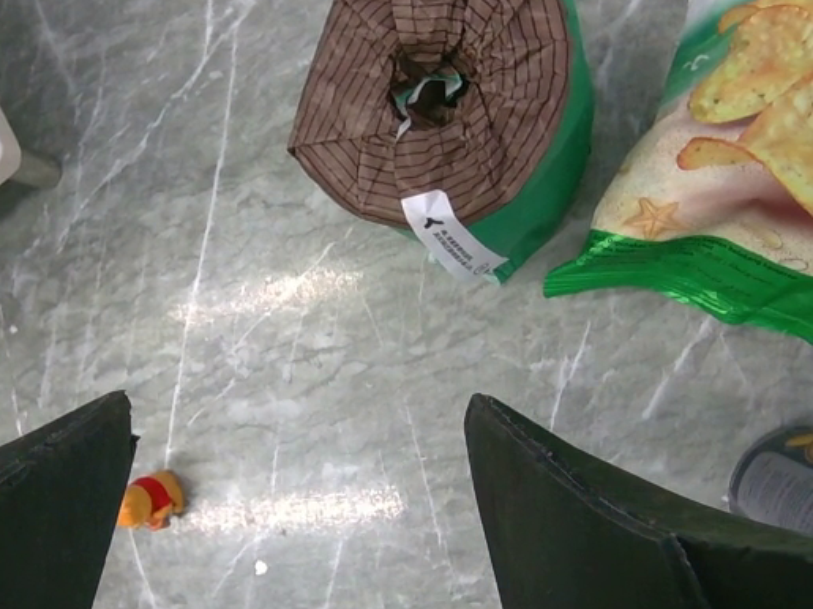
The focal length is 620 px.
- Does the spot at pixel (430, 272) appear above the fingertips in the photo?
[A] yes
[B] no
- [A] yes
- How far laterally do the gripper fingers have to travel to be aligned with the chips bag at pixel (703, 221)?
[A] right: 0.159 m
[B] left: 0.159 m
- [A] right: 0.159 m
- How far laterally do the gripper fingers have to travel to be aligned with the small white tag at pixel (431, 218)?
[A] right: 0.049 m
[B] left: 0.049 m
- [A] right: 0.049 m
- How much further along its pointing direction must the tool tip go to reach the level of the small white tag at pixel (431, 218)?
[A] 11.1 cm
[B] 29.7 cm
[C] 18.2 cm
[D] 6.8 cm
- [A] 11.1 cm
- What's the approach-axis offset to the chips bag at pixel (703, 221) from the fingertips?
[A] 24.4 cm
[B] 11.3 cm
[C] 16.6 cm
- [B] 11.3 cm
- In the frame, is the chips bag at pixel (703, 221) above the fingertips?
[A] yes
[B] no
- [A] yes
